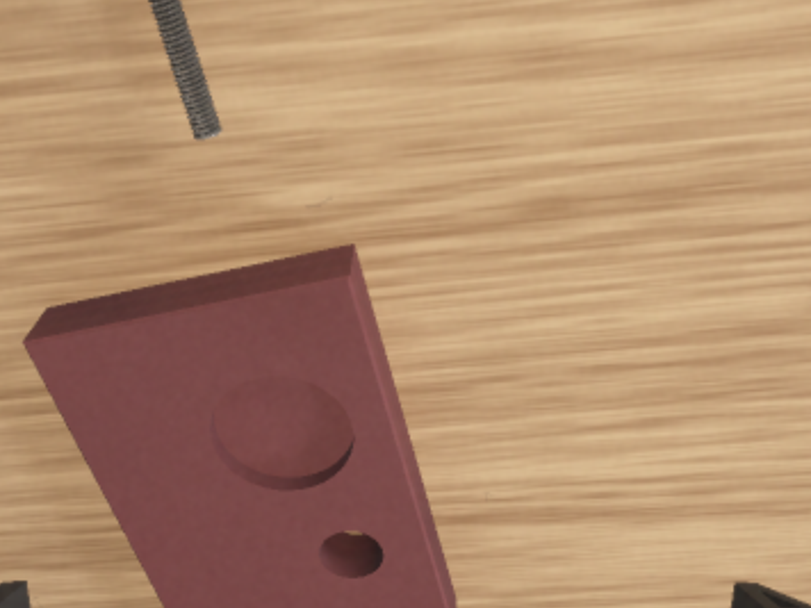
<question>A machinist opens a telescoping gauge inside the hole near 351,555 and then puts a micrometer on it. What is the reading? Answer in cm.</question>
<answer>1.1</answer>
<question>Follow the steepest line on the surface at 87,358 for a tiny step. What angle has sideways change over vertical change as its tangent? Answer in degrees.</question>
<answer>90</answer>
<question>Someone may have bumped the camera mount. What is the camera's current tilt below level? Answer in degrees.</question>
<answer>61</answer>
